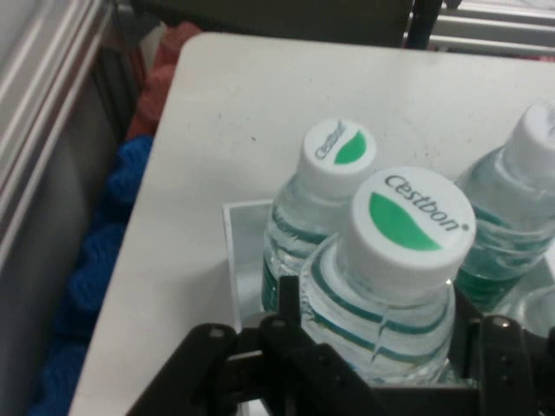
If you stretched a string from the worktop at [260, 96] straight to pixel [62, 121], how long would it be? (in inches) 9.3 inches.
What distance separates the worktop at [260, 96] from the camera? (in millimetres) 516 millimetres.
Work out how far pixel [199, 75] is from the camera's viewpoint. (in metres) 0.531 metres.
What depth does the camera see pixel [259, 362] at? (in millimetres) 130 millimetres.
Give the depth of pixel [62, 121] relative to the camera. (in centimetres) 59.0 centimetres.
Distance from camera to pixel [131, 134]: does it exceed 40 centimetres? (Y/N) Y.
